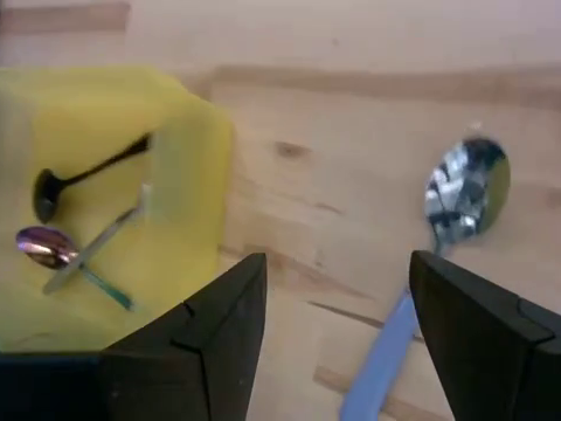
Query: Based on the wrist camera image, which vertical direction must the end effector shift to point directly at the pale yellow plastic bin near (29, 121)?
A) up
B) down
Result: A) up
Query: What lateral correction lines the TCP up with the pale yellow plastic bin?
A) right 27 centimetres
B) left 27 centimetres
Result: B) left 27 centimetres
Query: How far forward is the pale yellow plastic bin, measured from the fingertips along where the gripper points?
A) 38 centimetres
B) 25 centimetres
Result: B) 25 centimetres
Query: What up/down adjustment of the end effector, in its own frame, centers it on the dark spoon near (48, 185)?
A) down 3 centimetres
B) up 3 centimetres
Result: A) down 3 centimetres
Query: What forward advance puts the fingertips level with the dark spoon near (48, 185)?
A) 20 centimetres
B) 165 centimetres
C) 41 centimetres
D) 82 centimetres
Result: A) 20 centimetres
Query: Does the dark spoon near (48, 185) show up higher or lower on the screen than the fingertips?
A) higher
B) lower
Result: A) higher
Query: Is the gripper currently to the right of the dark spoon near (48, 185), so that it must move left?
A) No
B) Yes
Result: B) Yes
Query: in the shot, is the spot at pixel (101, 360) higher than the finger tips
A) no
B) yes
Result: A) no
